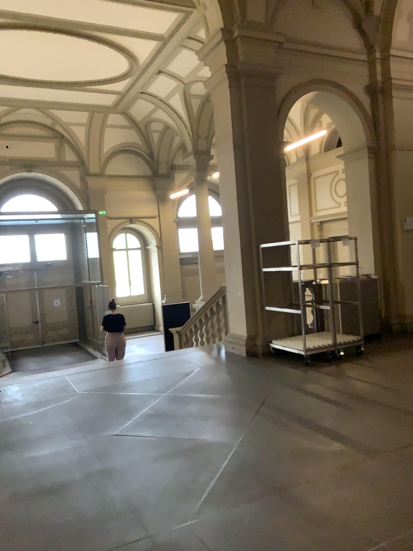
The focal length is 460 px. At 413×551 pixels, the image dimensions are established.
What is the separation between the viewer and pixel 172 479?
10.3 ft

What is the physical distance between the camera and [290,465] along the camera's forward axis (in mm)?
3229

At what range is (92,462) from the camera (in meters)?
3.52

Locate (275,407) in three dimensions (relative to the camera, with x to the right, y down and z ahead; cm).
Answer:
(65, 128, 443)

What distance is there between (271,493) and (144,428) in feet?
5.23

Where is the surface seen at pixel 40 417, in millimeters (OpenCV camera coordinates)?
(-1670, 1440, 4617)

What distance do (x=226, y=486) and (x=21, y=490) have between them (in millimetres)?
1412

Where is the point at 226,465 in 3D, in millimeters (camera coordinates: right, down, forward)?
(133, 1369, 3301)

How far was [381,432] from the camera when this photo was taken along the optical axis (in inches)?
145

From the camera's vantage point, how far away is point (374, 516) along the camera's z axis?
257 centimetres

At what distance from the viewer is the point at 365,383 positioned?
498 centimetres

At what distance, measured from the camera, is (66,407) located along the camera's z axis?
193 inches

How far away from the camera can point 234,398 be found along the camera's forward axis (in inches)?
188

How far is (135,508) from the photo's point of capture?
283 cm
